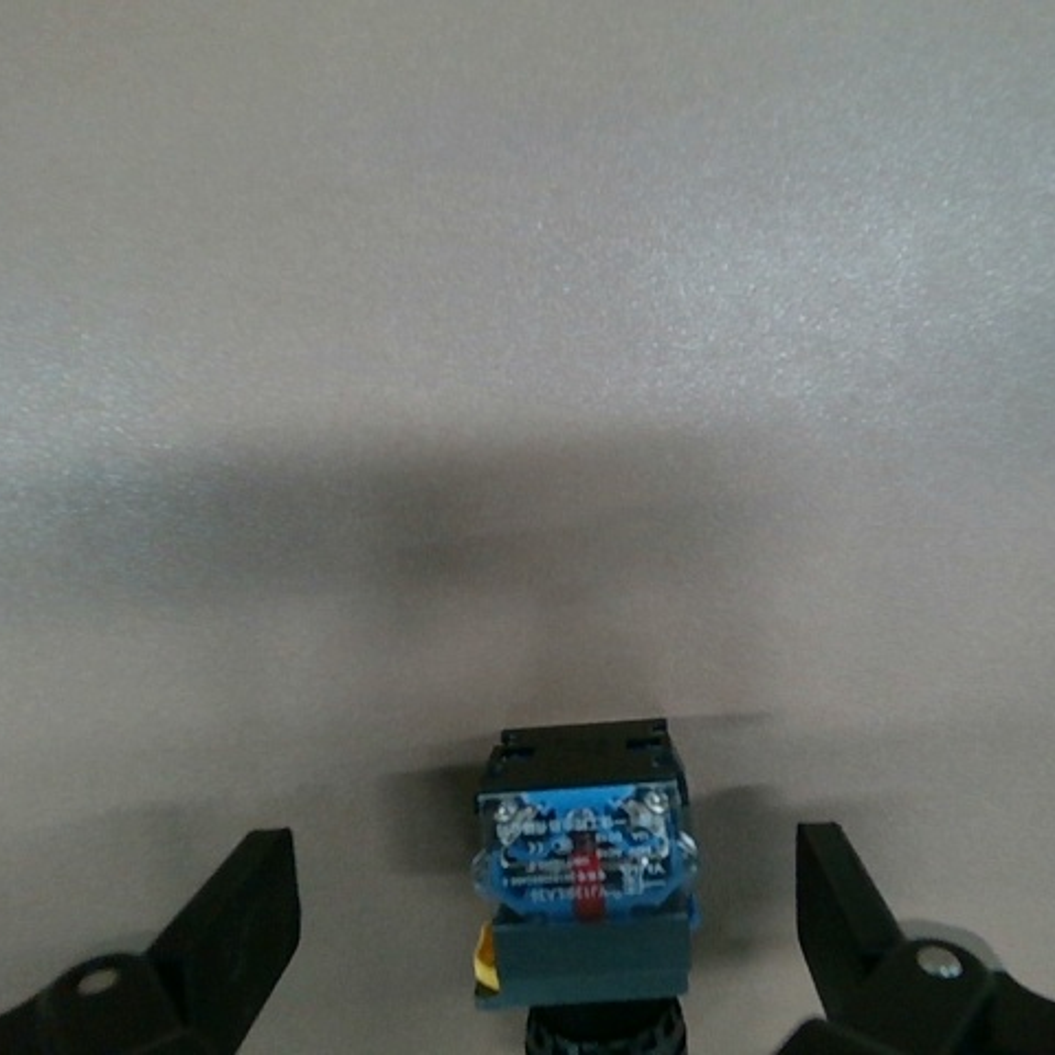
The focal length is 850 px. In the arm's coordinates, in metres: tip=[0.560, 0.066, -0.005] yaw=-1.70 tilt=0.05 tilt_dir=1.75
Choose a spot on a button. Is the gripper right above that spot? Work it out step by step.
Button: pixel (581, 864)
Where the gripper would land: (547, 840)
Gap right in the picture ~ 0.009 m
Gap up in the picture ~ 0.013 m, ignoring height (the point only appears below the landing spot because of the viewpoint)
Picture right, in the arm's axes = (cos(yaw), sin(yaw)) = (cos(-1.70), sin(-1.70)) = (-0.129, -0.992)
Picture up, in the arm's axes = (-sin(yaw), cos(yaw)) = (0.992, -0.129)
Move = gap right * picture right + gap up * picture up = 0.009 * (-0.129, -0.992) + 0.013 * (0.992, -0.129) = (0.012, -0.011) m
Goal = tip + move = (0.560, 0.066) + (0.012, -0.011) = (0.572, 0.055) m
Distance to move = sqrt(0.012**2 + (-0.011)**2) = 0.016 m
Lined up (within 0.02 m)? 0.016 < 0.02, so yes
